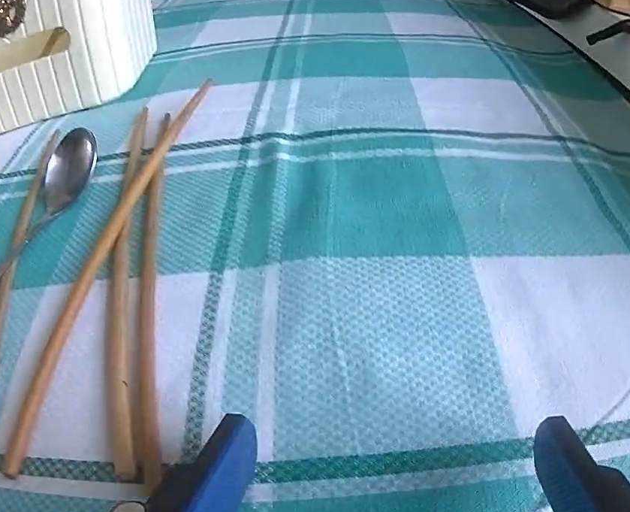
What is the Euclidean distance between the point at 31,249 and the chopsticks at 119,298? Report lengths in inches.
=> 2.9
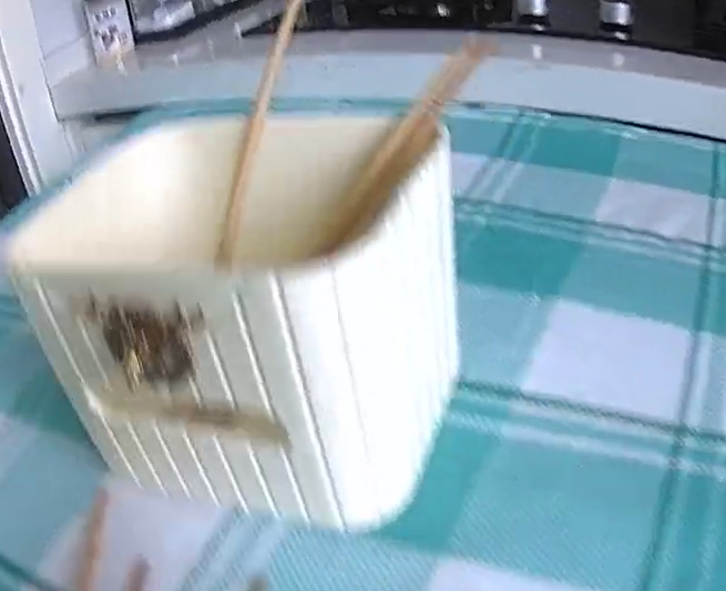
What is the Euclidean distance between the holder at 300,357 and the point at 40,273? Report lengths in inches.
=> 4.2
